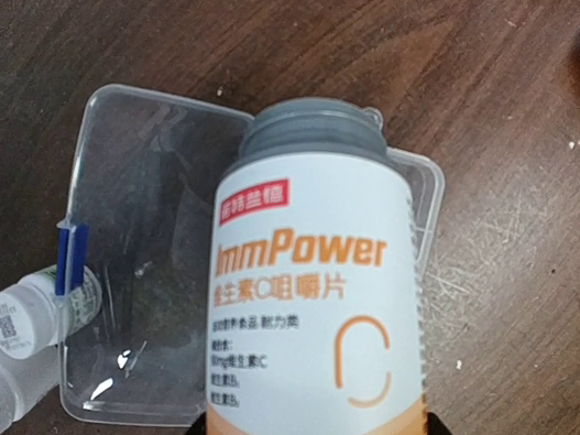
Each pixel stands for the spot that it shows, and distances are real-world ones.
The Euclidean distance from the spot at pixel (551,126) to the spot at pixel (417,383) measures 14.8 cm.
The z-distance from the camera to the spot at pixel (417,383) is 6.6 cm.
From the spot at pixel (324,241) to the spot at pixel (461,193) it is 10.4 cm.
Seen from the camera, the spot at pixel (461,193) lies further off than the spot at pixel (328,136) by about 6.3 cm.
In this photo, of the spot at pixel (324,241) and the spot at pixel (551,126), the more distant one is the spot at pixel (551,126).
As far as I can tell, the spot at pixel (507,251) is 14.8 cm from the camera.
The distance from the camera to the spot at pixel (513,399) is 15.3 cm.
